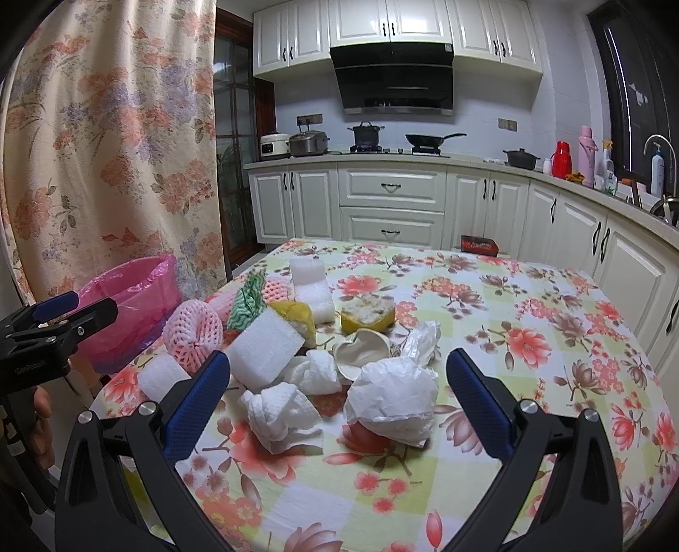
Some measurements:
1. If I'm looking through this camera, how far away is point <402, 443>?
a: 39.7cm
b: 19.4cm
b
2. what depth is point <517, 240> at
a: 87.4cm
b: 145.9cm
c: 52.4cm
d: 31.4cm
b
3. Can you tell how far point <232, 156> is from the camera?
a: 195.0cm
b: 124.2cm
a
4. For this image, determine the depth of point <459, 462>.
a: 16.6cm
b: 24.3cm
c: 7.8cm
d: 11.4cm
a
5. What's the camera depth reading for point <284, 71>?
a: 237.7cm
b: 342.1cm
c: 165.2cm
c
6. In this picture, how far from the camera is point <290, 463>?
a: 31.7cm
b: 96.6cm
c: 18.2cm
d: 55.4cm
c
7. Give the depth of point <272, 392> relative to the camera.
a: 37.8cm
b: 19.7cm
b
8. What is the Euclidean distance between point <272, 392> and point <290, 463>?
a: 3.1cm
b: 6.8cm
b
